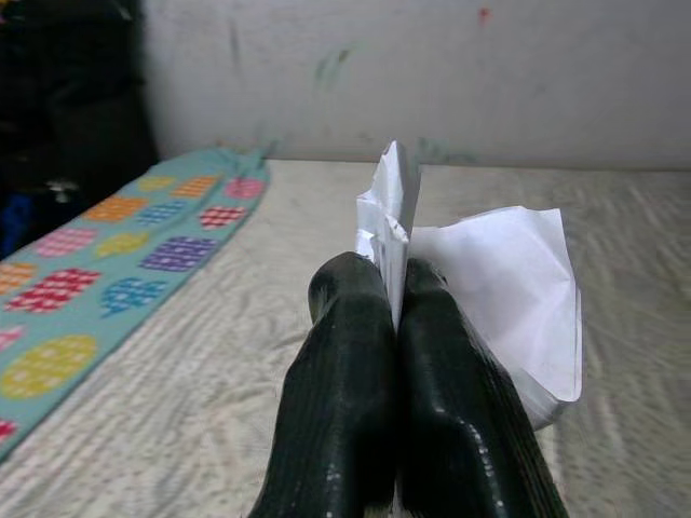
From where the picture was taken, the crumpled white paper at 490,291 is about 10.8 centimeters away.
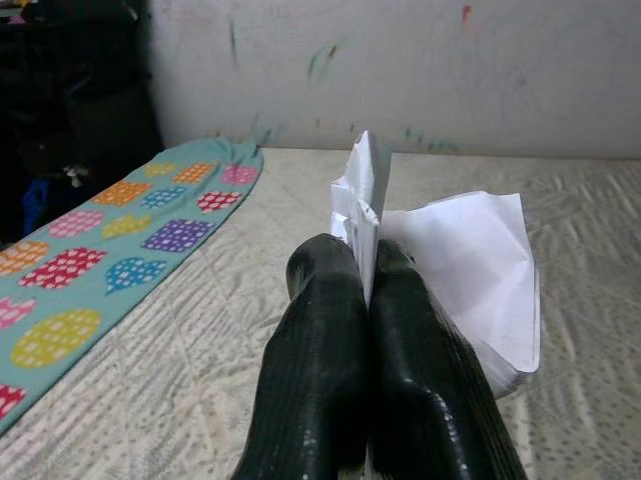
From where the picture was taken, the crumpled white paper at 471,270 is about 10.9 centimeters away.
